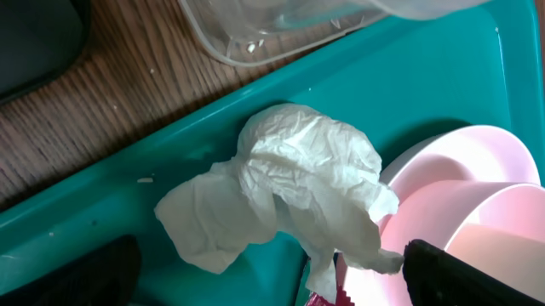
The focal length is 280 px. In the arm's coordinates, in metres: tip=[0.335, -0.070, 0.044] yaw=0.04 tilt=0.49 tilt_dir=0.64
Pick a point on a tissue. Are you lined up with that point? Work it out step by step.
Tissue: pixel (298, 187)
Going straight down, the gripper lands at: (257, 234)
Gap right in the picture ≈ 0.013 m
Gap up in the picture ≈ 0.021 m
Picture right, in the arm's axes = (cos(yaw), sin(yaw)) = (cos(0.04), sin(0.04)) = (0.999, 0.040)
Picture up, in the arm's axes = (-sin(yaw), cos(yaw)) = (-0.040, 0.999)
Move = gap right × picture right + gap up × picture up = 0.013 × (0.999, 0.040) + 0.021 × (-0.040, 0.999) = (0.012, 0.021) m
Goal = tip + move = (0.335, -0.070) + (0.012, 0.021) = (0.347, -0.049) m
Length of the move = √(0.012² + 0.021²) = 0.024 m
Lined up (within 0.02 m)? 0.024 ≥ 0.02, so no
